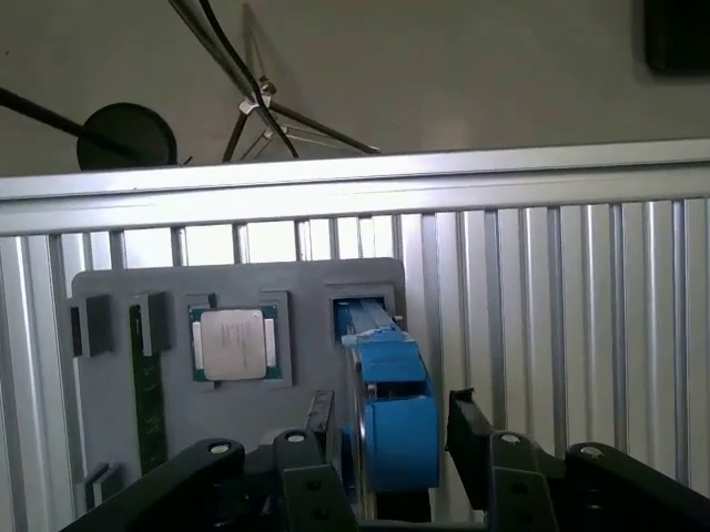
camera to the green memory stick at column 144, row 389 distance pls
25.8 centimetres
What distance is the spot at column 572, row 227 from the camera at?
28.5 centimetres
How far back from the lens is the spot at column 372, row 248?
28.1 centimetres
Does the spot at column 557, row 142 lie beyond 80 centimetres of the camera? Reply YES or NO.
YES
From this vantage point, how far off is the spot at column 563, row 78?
106.3 centimetres
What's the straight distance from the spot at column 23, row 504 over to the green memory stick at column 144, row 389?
12.0 centimetres
